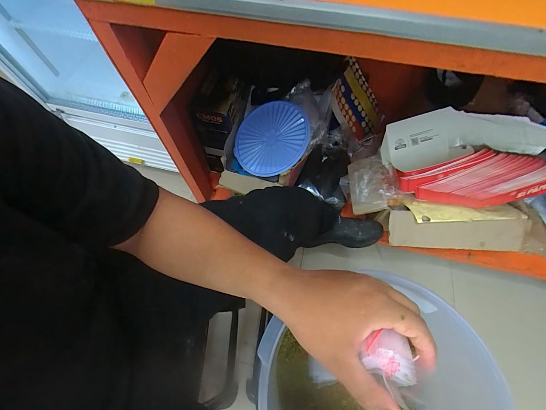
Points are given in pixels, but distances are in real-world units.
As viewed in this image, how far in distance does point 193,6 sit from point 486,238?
0.917 meters

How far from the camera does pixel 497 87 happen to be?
2.775 ft

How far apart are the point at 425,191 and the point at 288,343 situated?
57.9 cm

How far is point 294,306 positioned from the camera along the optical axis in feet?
0.734

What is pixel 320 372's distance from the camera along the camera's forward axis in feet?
0.798

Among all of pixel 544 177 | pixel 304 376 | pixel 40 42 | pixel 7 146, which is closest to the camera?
pixel 7 146

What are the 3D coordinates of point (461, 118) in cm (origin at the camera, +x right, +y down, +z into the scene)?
(57.8, -26.7, 76.1)

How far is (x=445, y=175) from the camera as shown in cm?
68.1

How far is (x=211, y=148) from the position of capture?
880mm

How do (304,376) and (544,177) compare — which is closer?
(304,376)

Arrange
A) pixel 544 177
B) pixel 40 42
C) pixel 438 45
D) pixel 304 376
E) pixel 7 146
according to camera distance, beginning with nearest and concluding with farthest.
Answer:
pixel 7 146 → pixel 438 45 → pixel 304 376 → pixel 544 177 → pixel 40 42

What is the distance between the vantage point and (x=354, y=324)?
208 mm

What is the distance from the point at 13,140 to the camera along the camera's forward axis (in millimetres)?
201

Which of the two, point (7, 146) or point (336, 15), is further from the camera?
point (336, 15)

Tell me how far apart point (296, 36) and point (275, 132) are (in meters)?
0.486

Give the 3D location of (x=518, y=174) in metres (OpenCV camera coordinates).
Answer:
(0.657, -0.082, 0.663)

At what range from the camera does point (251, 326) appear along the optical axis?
3.105 ft

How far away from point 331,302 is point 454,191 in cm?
67.3

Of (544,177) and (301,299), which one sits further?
(544,177)

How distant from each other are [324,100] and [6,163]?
793 millimetres

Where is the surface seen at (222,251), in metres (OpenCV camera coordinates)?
(-0.056, 0.051, 0.273)

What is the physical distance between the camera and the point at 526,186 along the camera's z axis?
0.673m

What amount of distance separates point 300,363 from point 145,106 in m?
0.582
